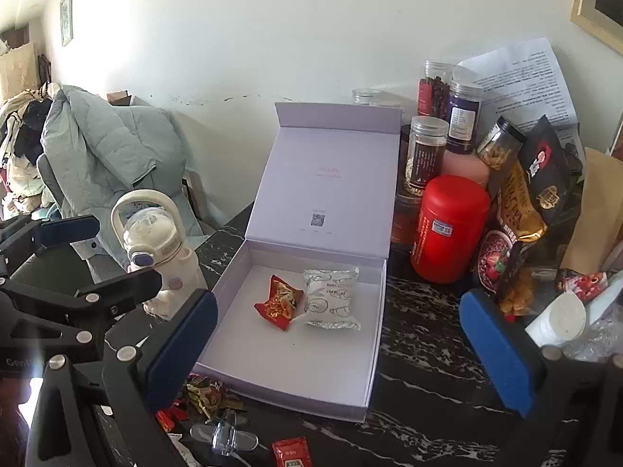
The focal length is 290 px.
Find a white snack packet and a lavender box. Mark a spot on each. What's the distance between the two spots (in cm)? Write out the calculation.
White snack packet: at (329, 289), depth ~ 37.5 cm
Lavender box: at (323, 205), depth ~ 45.3 cm
Gap across the image ~ 11.1 cm
Depth gap = 45.3 - 37.5 = 7.8 cm
Total distance = sqrt(gap across the image**2 + depth gap**2) = sqrt(11.1**2 + 7.8**2) = 13.6 cm
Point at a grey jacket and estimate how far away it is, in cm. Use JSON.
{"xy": [103, 150], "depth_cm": 63.6}
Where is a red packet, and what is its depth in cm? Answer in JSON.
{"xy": [279, 308], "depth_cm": 37.3}
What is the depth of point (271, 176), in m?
0.488
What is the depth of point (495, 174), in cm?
44.4
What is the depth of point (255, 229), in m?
0.449
